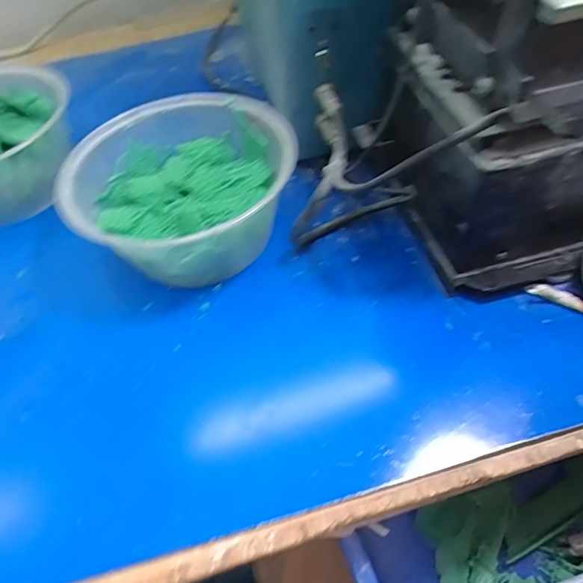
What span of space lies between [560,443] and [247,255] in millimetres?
239

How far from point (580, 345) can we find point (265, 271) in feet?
0.722

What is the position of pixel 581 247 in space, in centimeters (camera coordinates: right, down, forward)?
(20.2, -3.0, 32.8)

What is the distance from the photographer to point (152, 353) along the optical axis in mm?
328

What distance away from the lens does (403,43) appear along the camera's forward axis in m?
0.309

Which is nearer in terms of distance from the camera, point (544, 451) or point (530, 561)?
point (544, 451)

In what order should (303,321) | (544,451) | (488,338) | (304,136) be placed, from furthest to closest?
(304,136), (303,321), (488,338), (544,451)

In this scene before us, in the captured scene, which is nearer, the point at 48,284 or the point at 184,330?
the point at 184,330

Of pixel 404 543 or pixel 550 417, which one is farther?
pixel 404 543

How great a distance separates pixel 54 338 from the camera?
0.342m

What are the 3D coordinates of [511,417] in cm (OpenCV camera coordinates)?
(13.0, 7.5, 27.9)

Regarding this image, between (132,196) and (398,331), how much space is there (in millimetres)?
225

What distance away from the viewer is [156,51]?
0.589 meters

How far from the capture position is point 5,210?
40.4cm

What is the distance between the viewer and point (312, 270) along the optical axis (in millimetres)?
363

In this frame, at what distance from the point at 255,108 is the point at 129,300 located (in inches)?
7.05

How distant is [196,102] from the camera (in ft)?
1.275

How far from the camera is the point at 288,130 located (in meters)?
0.346

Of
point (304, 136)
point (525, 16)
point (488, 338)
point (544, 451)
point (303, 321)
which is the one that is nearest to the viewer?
point (525, 16)

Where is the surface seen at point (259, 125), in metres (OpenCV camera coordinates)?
(-0.025, -0.130, 0.370)

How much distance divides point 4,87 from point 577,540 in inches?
23.85

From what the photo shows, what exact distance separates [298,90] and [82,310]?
0.240m

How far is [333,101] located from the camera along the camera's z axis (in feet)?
1.163
